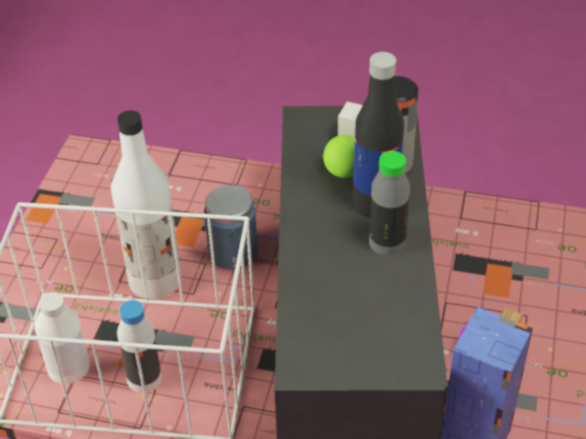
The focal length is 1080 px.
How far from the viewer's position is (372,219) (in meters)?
1.324

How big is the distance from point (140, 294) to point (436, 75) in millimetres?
1906

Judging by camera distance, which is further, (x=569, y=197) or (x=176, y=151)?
(x=569, y=197)

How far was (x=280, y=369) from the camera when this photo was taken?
4.020 ft

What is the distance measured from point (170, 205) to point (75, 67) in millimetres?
1972

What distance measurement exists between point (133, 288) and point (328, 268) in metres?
0.339

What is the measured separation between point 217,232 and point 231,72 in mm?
1819

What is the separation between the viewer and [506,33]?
3388 millimetres

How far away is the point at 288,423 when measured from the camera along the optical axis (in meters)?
1.250

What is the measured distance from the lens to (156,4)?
3538mm

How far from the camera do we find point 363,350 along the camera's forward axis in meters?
1.243

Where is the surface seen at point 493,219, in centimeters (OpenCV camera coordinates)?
(30.4, -0.1, 163.3)

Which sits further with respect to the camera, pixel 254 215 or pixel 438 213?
pixel 438 213

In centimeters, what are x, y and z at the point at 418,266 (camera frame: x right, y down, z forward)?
(15.5, 5.8, 133.4)

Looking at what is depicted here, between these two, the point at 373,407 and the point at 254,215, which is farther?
the point at 254,215

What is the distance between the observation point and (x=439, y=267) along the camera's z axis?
1565 millimetres

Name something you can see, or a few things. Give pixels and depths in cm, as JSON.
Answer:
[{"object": "bottle", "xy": [375, 129], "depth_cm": 129.3}]

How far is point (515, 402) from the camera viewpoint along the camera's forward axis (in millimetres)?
1306
